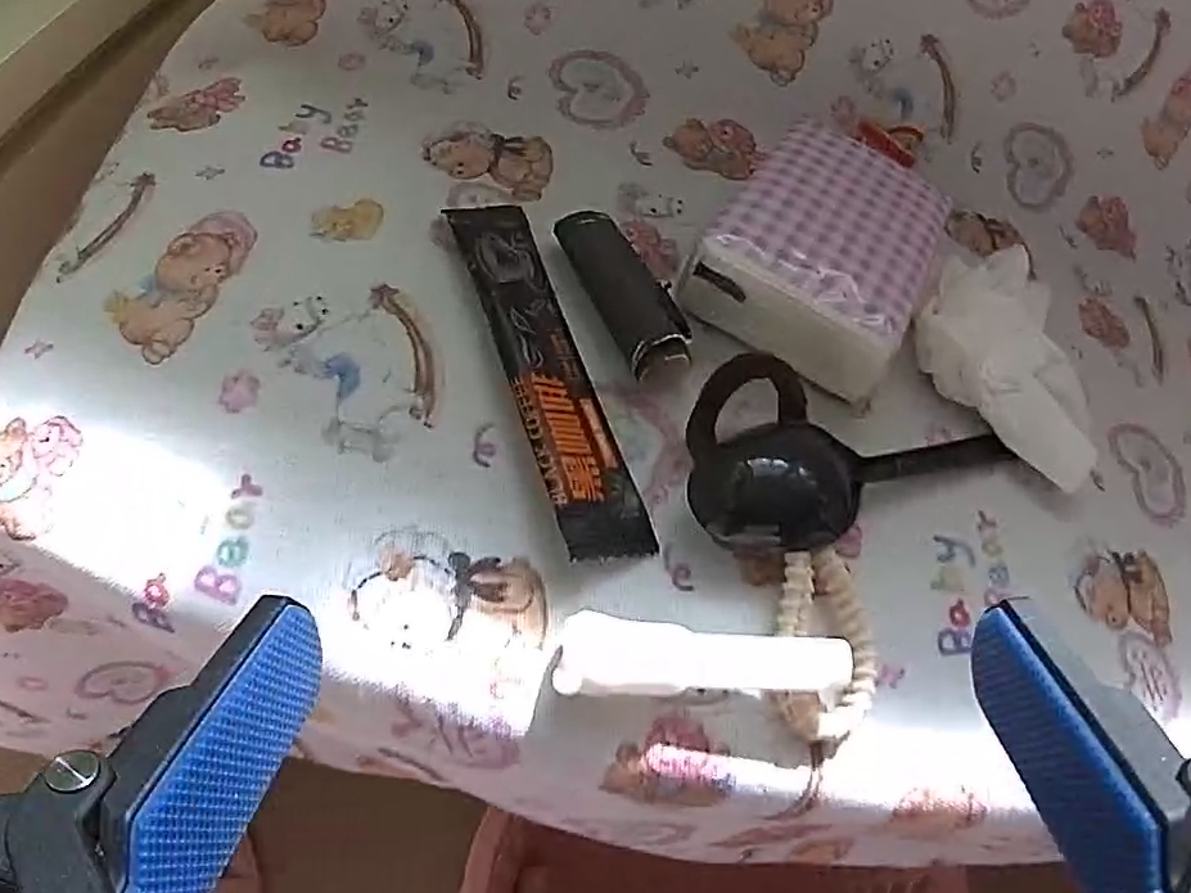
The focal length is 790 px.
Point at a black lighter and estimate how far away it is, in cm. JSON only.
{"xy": [622, 291], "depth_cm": 18.1}
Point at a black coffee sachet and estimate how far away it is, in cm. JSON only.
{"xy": [549, 382], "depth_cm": 16.6}
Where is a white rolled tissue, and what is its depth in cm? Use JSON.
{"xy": [702, 663], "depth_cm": 13.3}
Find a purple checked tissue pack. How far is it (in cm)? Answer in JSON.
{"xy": [816, 256], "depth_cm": 18.0}
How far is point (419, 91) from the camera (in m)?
0.228
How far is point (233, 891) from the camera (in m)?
0.365
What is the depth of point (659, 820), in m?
0.145
